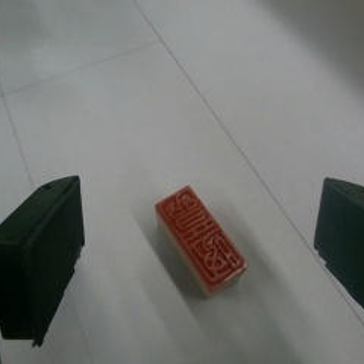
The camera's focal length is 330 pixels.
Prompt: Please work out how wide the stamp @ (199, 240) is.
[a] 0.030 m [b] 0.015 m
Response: [b] 0.015 m

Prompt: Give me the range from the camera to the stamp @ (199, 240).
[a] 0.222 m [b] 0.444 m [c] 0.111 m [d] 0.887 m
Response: [c] 0.111 m

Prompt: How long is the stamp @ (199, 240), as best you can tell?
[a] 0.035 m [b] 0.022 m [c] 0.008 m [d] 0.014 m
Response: [a] 0.035 m

